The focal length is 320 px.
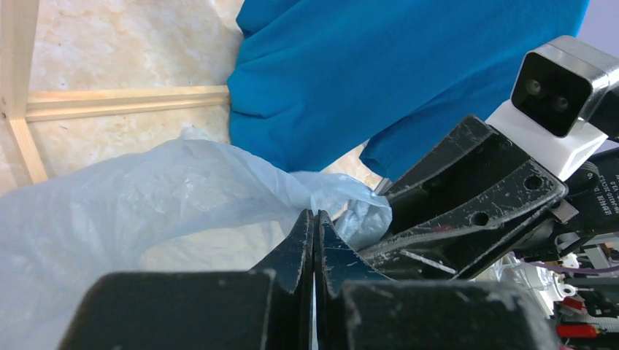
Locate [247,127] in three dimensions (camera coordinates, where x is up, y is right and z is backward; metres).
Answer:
(0.077, -0.108, -0.509)

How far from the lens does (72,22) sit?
40.1cm

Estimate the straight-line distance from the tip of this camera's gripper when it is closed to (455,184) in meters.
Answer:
0.106

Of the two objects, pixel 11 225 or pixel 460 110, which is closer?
pixel 11 225

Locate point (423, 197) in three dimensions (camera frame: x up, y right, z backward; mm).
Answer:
(-15, 70, -202)

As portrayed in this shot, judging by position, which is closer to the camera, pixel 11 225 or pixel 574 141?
pixel 574 141

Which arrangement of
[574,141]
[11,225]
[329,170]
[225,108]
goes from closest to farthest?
[574,141] < [11,225] < [225,108] < [329,170]

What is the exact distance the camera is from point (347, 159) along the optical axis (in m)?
0.710

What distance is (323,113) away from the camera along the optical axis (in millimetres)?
466

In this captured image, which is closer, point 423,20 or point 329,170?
point 423,20

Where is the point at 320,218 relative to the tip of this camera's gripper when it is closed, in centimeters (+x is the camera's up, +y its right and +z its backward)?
(0.1, 0.2, 1.8)

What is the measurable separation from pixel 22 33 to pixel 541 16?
1.448 ft

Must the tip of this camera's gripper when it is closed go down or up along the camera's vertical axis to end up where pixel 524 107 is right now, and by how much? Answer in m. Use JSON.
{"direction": "up", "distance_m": 0.061}

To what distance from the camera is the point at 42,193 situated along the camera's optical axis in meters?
0.292

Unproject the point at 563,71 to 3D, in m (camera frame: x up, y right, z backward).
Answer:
(0.054, 0.128, -0.161)

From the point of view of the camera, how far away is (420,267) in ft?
0.608

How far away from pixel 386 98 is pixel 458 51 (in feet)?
0.318

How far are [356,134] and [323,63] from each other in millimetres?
108

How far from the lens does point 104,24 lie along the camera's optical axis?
16.84 inches

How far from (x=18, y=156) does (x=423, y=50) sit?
451 millimetres

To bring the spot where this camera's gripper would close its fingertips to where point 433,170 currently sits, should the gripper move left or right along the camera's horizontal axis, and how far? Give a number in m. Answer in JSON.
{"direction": "right", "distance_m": 0.073}

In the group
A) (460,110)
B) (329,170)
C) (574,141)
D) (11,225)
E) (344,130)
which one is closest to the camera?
(574,141)

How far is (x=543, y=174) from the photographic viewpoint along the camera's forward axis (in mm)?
166

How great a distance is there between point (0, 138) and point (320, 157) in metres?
0.377

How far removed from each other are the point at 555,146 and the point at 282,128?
0.389 metres

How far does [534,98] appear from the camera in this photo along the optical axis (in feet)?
0.597

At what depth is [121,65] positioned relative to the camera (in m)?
0.425
